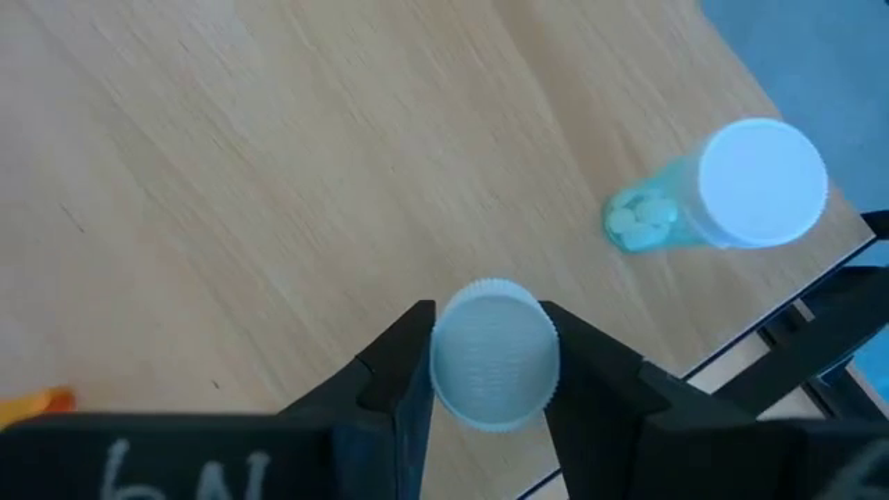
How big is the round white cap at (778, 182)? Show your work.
Actual size ≈ 2.5 cm
Edges: (696, 182), (827, 182)
Apparent size = 827 − 696 = 131 px
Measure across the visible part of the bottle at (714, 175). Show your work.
Actual size ≈ 2.4 cm
Edges: (713, 133), (717, 247)
Apparent size = √((717 − 713)² + (247 − 133)²) = 114 px
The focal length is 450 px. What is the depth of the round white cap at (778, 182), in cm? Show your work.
Depth = focal length × actual size / apparent size = 450 × 2.5 / 131 = 8.6 cm
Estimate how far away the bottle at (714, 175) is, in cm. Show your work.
Depth = focal length × actual size / apparent size = 450 × 2.4 / 114 = 9.5 cm
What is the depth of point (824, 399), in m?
0.290
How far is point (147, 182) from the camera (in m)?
0.298
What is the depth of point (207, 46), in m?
0.151
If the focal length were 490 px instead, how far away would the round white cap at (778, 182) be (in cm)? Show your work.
Depth = focal length × actual size / apparent size = 490 × 2.5 / 131 = 9.4 cm
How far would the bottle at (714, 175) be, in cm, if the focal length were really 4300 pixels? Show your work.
Depth = focal length × actual size / apparent size = 4300 × 2.4 / 114 = 90.5 cm
